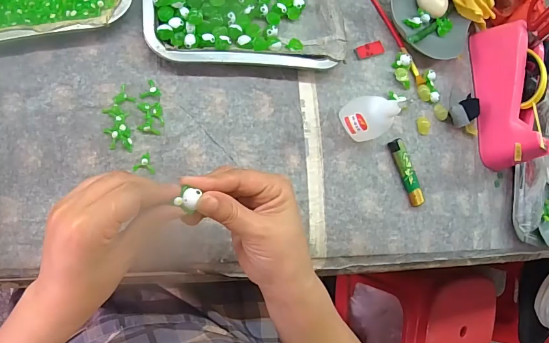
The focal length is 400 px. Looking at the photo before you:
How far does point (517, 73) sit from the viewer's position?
0.474 metres

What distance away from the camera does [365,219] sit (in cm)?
43.9

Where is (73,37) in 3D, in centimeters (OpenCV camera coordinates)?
(-18.4, -13.9, 34.0)

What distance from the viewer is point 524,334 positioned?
958 millimetres

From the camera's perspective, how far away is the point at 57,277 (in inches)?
8.59

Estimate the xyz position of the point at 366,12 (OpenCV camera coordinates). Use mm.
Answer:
(124, -203, 476)

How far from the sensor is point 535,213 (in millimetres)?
524

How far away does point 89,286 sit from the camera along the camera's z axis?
0.226 metres

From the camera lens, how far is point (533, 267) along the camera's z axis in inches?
37.16

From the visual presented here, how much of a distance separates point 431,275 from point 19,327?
2.702 feet

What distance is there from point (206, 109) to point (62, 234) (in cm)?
20.8

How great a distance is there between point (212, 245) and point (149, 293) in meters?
0.158

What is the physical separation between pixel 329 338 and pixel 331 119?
22.5 centimetres

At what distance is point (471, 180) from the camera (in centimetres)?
50.9

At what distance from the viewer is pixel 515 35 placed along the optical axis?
0.472m

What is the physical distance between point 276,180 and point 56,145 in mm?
201

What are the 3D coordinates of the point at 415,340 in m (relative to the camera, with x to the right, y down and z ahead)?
(0.346, 0.368, 0.839)
